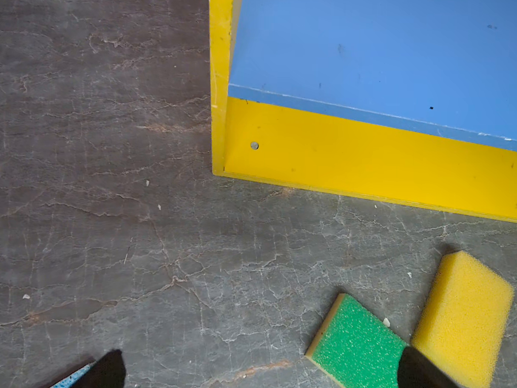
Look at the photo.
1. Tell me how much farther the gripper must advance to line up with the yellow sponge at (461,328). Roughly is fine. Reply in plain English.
14 cm from the fingertips.
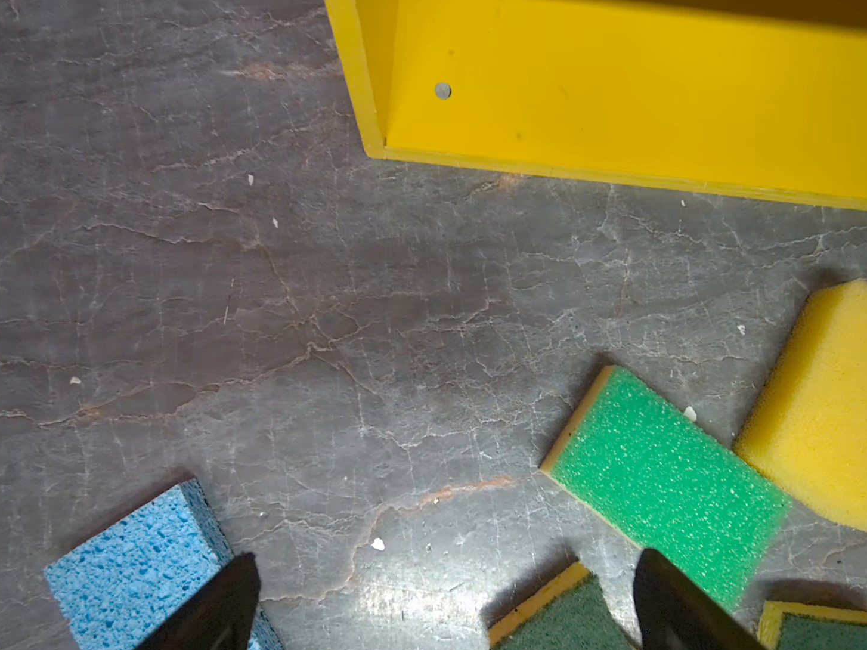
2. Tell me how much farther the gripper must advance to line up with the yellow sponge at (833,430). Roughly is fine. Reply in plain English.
11 cm from the fingertips.
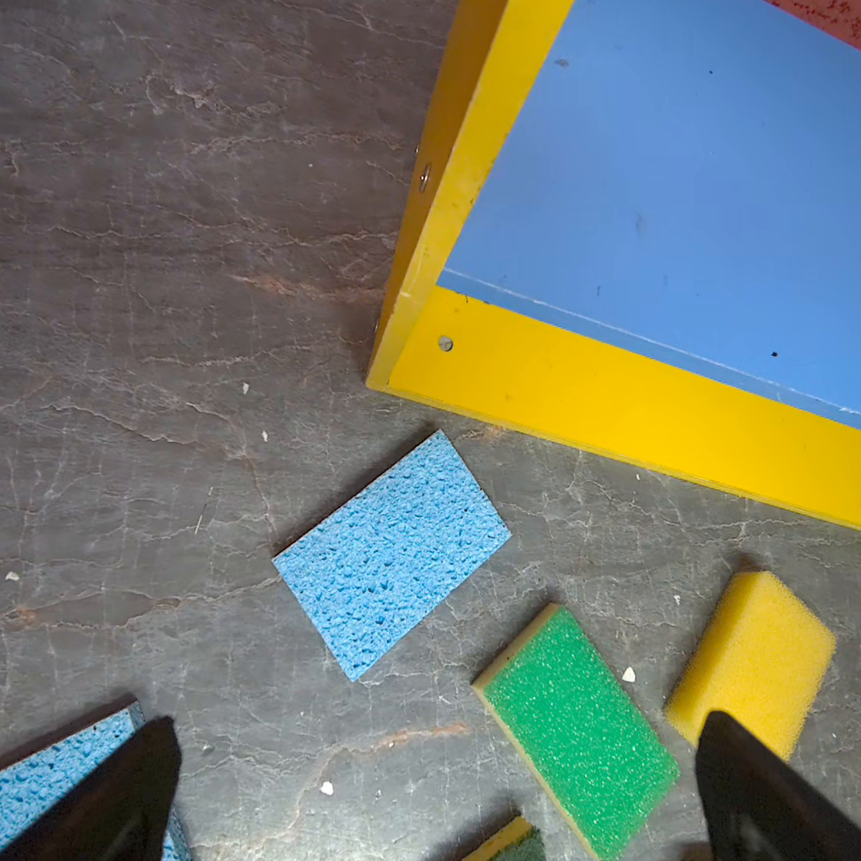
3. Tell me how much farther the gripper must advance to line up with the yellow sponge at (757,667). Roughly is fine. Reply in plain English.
17 cm from the fingertips.
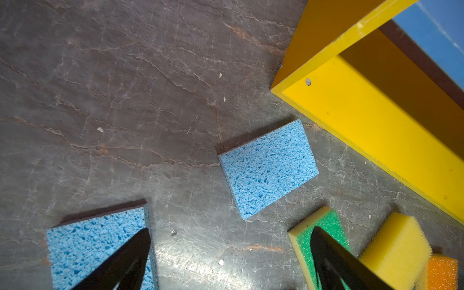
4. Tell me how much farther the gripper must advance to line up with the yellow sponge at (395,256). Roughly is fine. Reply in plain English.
8 cm from the fingertips.
